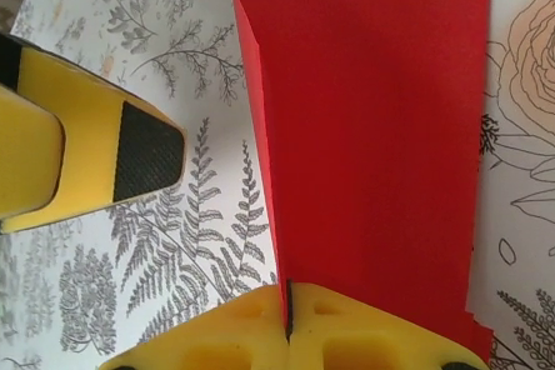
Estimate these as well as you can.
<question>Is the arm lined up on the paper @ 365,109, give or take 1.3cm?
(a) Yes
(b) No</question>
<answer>b</answer>
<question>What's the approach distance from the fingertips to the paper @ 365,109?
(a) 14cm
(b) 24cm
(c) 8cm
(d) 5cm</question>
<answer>d</answer>
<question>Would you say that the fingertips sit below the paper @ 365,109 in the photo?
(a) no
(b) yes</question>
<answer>b</answer>
